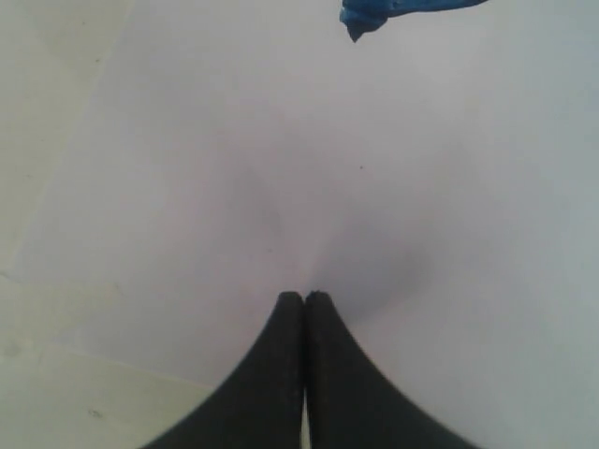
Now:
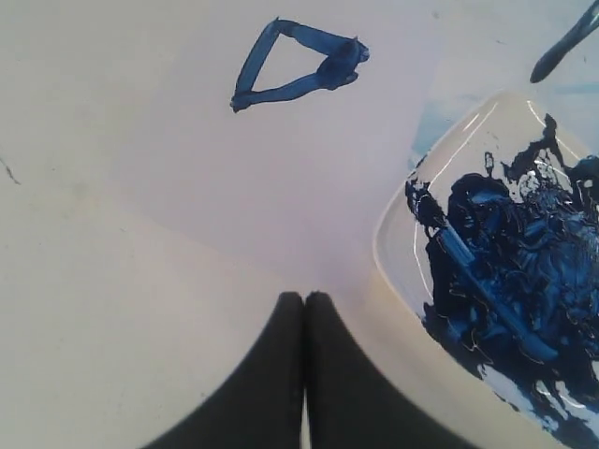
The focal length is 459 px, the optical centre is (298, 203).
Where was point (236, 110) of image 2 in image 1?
[355, 32]
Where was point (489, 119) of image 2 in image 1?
out of view
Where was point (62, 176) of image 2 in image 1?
out of view
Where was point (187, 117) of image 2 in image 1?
[244, 53]
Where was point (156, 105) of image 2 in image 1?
[161, 18]
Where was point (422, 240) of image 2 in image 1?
out of view
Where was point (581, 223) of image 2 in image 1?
out of view
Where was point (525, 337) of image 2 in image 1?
out of view
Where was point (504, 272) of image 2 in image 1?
out of view
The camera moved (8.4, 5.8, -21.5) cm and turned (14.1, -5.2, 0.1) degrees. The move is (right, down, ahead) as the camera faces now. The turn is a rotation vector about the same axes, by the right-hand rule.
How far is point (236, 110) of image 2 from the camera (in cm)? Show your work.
Match in image 1: (355, 32)
Lens distortion: small
Without the rotation = (355, 32) rotated by (-14.1, 5.2, -0.1) degrees = (393, 150)
Disparity in x = 393 - 236 = 157 px
Pixels from centre = 393 - 298 = 95 px
Depth = (focal length × move right - pixels from centre × move ahead) / disparity = (459 × 8.4 - 95 × (-21.5)) / 157 = (3855.6 - (-2042.5)) / 157 = 5898.1 / 157 = 37.6 cm
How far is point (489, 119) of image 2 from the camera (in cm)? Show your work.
Match in image 1: out of view, so can't triangulate
Estimated depth ≈ 40.4 cm
